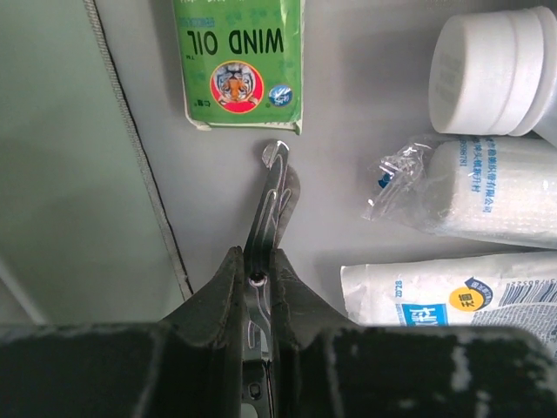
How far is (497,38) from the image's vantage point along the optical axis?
83 mm

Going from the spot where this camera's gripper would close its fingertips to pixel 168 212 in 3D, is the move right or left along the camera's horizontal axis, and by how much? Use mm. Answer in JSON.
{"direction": "left", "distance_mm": 39}

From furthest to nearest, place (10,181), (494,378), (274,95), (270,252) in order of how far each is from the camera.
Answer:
(270,252)
(274,95)
(10,181)
(494,378)

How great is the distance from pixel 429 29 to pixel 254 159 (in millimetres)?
69

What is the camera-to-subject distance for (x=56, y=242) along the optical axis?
97 mm

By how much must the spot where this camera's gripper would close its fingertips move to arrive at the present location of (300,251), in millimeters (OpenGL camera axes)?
(18, 0, -18)

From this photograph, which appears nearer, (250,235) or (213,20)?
(213,20)

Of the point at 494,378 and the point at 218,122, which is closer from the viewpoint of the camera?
the point at 494,378

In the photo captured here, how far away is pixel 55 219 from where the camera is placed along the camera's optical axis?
0.317 feet

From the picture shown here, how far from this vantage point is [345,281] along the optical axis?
154 millimetres

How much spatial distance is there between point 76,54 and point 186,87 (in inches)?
1.30

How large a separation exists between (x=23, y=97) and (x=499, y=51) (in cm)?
10.8

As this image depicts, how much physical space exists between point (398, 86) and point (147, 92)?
8.3cm

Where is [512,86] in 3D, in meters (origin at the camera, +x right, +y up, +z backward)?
(0.051, 0.027, -0.085)

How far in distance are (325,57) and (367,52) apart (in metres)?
0.012

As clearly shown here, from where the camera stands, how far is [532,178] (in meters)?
0.107

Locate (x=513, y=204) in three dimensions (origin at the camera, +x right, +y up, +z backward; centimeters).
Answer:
(6.8, 0.1, -11.0)

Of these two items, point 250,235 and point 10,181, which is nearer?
point 10,181

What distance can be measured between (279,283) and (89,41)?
9.1cm

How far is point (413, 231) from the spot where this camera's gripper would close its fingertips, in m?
0.063

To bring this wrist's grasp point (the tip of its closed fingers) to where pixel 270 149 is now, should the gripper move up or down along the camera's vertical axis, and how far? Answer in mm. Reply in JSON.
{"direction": "up", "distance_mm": 40}

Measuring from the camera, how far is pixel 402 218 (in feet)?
0.458

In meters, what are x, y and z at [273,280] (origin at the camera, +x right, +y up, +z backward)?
(-0.002, -0.020, -0.105)

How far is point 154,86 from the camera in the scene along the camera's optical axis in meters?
0.125

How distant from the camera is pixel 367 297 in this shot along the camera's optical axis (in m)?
0.157

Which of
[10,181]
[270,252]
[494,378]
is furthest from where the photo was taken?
[270,252]

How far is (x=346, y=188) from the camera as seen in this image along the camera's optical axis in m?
0.144
